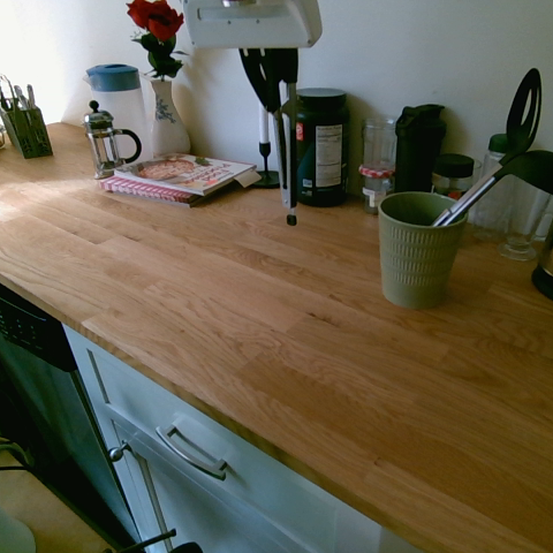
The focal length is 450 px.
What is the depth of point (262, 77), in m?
0.673
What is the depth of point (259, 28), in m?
0.614
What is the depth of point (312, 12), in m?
0.586
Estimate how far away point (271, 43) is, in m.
0.622
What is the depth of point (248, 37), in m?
0.629
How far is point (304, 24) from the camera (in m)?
0.583
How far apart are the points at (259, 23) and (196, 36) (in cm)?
11.2
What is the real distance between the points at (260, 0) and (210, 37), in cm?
10.7
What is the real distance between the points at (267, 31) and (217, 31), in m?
0.082
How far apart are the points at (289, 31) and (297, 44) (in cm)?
1.8
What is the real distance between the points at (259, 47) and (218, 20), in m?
0.065
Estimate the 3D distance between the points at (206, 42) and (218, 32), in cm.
2.7
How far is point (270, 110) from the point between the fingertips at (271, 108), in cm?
1.3
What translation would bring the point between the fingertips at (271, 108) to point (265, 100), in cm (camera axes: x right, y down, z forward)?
-0.7, -0.6, -1.8
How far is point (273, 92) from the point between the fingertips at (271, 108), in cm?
3.0
